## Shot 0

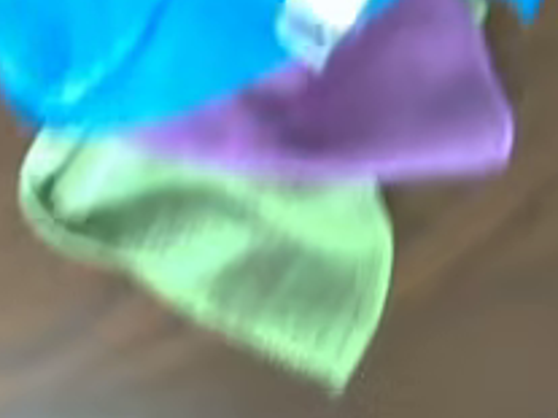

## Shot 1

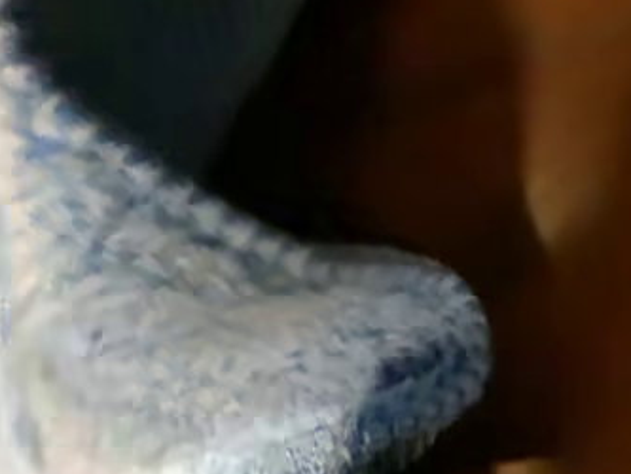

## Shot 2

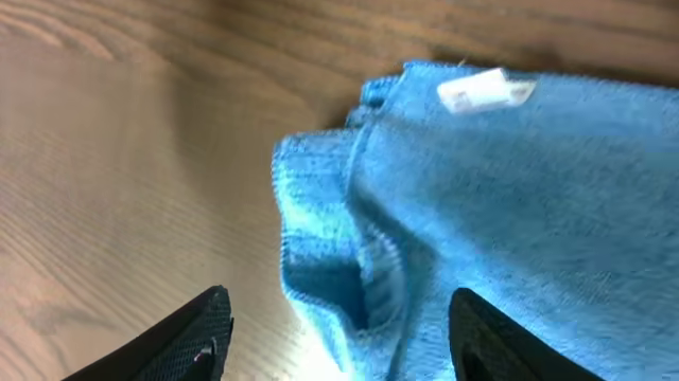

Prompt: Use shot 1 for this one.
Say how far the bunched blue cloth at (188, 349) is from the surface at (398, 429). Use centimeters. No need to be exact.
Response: 5

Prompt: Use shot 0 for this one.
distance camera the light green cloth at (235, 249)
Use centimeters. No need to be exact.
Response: 33

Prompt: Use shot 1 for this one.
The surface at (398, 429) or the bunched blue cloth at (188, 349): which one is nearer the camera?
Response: surface at (398, 429)

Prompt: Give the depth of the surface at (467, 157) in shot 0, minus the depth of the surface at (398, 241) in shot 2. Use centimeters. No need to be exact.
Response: 19

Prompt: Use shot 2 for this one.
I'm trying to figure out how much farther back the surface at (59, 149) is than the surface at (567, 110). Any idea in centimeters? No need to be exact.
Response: 15

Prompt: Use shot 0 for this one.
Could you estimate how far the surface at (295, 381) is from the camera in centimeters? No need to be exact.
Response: 35

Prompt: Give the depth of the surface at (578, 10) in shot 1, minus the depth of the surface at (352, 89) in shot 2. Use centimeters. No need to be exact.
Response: -11

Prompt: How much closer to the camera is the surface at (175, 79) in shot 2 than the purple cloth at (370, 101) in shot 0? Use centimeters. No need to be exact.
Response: 10

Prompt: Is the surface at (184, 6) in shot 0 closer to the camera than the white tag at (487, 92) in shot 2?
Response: no

